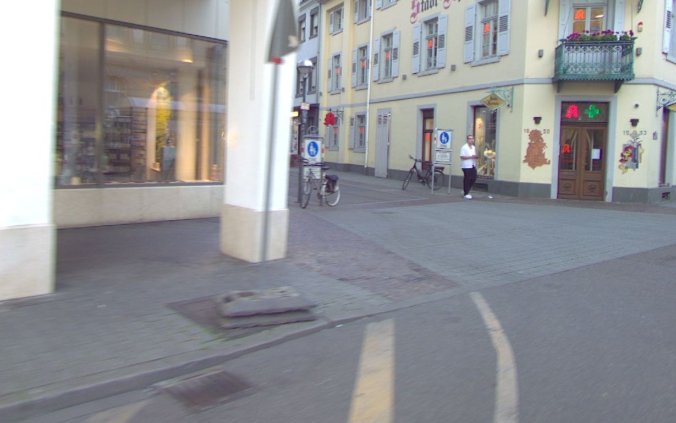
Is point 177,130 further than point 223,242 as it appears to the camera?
Yes

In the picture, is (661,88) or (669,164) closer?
(661,88)

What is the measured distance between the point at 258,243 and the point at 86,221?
3549mm

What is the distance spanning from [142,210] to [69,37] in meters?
3.11

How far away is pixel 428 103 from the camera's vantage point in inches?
912

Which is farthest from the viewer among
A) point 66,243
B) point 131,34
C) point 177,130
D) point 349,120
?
point 349,120

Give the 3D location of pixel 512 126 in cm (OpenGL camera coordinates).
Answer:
(576, 278, -1899)

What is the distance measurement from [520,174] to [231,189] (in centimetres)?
1379

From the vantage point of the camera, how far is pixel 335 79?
32.6 m

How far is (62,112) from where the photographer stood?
13.8 m

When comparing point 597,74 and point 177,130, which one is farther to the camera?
point 597,74

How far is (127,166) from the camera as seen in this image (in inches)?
584

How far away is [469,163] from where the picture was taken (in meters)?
17.5

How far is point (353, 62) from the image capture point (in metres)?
30.1

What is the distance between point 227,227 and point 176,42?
473 centimetres

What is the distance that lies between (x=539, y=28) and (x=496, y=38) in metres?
2.86

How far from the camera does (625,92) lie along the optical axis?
17947 millimetres

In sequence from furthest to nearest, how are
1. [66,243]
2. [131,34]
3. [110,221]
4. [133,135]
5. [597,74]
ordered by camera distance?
[597,74]
[133,135]
[131,34]
[110,221]
[66,243]

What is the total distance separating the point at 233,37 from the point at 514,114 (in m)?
15.0

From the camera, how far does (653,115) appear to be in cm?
1792

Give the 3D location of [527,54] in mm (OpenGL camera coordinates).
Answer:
(6097, 4927, -18274)

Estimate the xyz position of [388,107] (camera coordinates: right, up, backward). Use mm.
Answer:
(2349, 4714, -25989)

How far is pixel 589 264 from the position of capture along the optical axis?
8.35m
